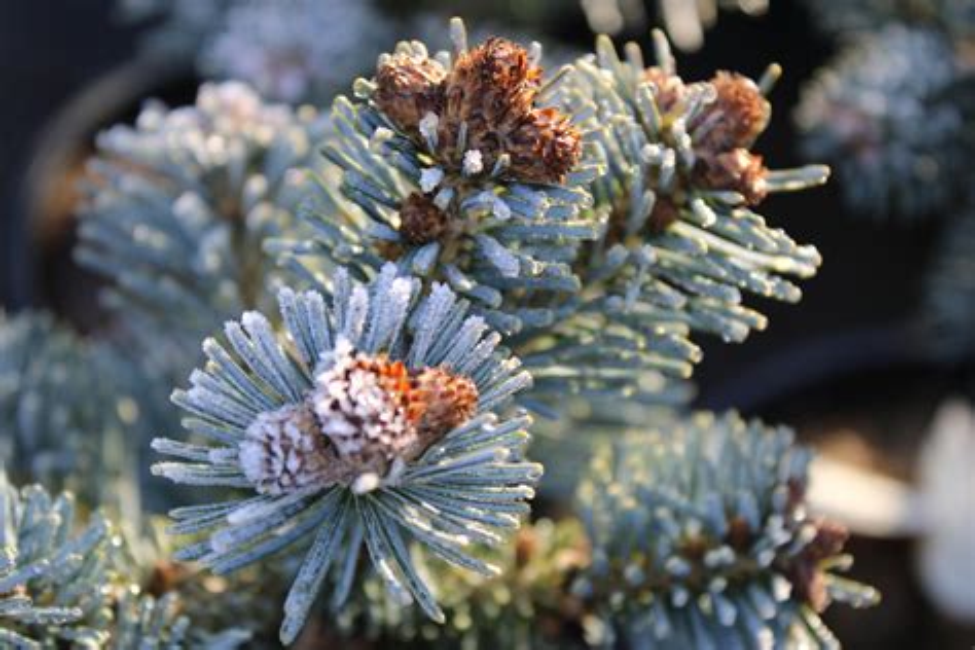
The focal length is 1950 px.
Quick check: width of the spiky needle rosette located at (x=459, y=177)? 32 millimetres.
